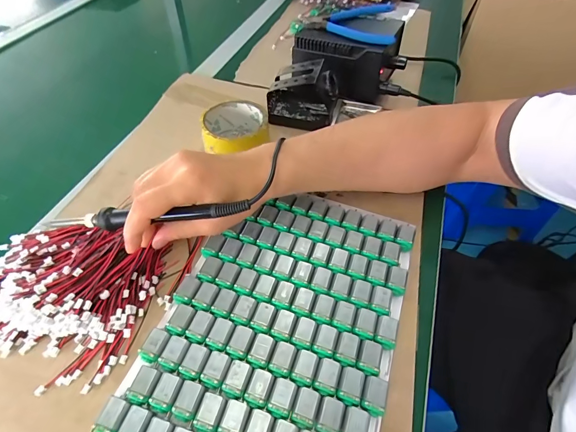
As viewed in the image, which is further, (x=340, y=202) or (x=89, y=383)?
(x=340, y=202)

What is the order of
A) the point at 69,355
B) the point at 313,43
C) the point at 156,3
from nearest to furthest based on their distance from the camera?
the point at 69,355 < the point at 313,43 < the point at 156,3

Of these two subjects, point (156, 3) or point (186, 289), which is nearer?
point (186, 289)

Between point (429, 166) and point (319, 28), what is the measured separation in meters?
0.292

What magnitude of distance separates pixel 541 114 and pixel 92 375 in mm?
443

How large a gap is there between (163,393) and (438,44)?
1.191 m

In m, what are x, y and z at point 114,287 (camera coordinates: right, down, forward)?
(-0.161, 0.066, 0.293)

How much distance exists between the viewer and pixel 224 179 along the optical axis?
11.15 inches

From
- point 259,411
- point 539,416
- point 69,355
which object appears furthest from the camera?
point 539,416

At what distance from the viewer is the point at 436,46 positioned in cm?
104.3

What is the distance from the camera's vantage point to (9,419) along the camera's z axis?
247 mm

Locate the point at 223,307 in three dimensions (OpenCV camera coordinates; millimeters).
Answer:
(-60, 84, 292)

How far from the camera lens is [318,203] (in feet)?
1.235

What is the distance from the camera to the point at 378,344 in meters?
0.277

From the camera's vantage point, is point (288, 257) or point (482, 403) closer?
point (288, 257)

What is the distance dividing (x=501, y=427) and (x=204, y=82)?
2.025ft

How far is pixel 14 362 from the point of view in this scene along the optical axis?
0.269 m

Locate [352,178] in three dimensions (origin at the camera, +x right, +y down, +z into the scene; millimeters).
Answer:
(69, -40, 346)

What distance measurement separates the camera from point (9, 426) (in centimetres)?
24.4

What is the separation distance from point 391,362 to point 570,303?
0.341 m

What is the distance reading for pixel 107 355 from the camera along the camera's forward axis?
27.2cm

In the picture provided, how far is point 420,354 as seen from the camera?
28.8 centimetres

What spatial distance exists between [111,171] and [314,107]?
1.002 ft
